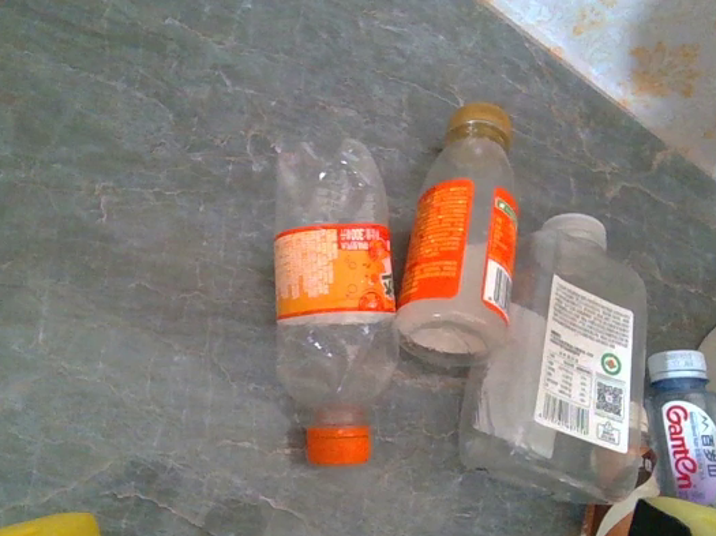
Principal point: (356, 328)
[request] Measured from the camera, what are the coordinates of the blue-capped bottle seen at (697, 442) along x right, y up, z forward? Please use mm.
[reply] (195, -65, 303)
